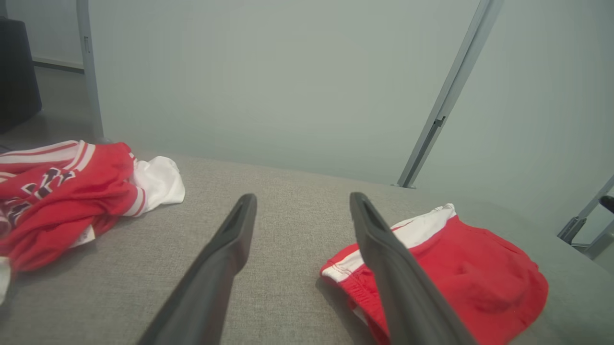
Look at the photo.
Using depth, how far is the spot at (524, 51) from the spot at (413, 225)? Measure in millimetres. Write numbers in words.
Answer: Seven hundred sixty-two millimetres
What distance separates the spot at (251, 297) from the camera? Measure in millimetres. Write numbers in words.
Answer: Two hundred three millimetres
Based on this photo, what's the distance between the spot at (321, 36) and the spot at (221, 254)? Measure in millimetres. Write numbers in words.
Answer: Six hundred sixty-four millimetres
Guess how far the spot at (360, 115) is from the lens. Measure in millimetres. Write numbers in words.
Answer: Seven hundred eighteen millimetres
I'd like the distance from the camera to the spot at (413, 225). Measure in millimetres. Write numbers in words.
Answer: Three hundred seventeen millimetres
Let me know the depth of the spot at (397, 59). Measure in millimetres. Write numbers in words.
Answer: Six hundred forty-seven millimetres
